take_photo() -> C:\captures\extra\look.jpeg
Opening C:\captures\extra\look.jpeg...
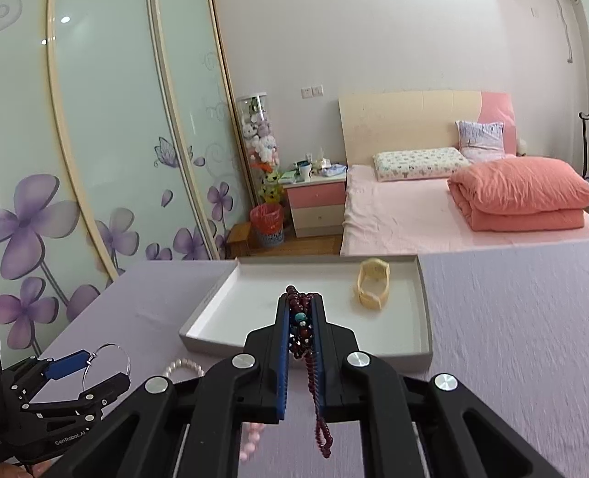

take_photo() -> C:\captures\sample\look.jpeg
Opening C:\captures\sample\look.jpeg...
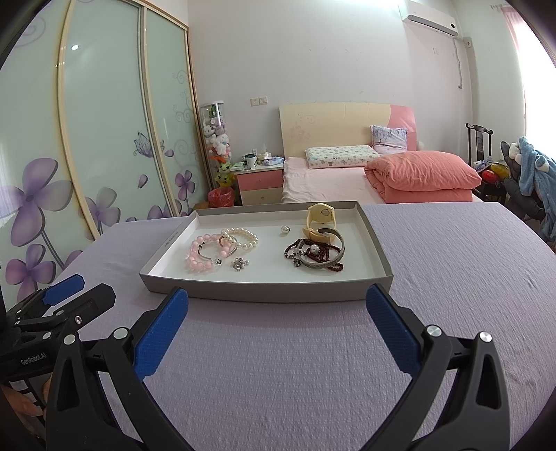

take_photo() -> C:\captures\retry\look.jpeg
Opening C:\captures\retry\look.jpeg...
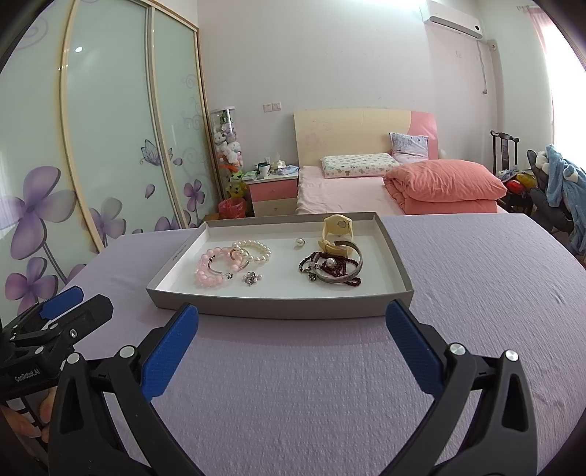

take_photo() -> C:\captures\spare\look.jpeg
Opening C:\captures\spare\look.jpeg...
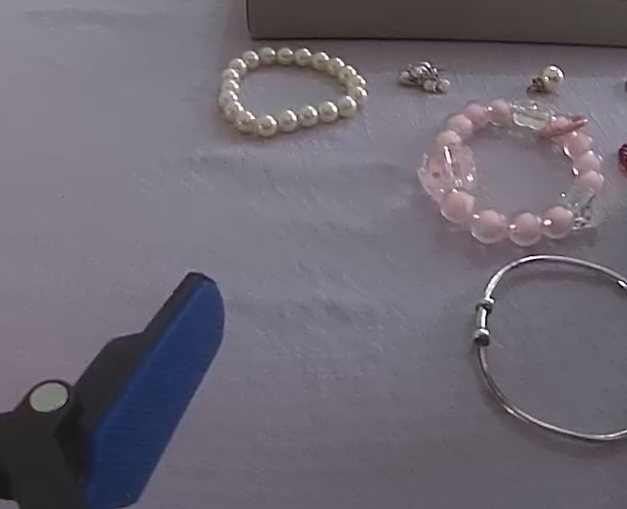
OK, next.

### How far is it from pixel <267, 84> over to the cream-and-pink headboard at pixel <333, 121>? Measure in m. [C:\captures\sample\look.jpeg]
0.8 m

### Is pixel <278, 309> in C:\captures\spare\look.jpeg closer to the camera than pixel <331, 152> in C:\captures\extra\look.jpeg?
yes

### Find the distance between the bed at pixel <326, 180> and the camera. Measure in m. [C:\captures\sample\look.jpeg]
1.5 m

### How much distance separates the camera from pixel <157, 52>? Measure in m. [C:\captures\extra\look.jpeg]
1.3 m

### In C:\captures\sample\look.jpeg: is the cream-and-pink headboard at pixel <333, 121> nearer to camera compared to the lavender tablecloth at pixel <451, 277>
no

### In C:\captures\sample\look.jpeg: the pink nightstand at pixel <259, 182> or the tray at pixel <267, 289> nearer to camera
the tray

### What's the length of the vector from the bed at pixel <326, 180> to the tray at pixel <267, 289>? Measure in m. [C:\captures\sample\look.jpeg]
1.4 m

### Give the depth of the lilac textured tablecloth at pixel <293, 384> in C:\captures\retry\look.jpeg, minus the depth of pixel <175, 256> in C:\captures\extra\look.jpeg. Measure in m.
-1.3 m

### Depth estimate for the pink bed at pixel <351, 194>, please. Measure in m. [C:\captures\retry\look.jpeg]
1.4 m

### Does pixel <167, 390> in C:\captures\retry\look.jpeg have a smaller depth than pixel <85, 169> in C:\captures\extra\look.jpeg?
yes

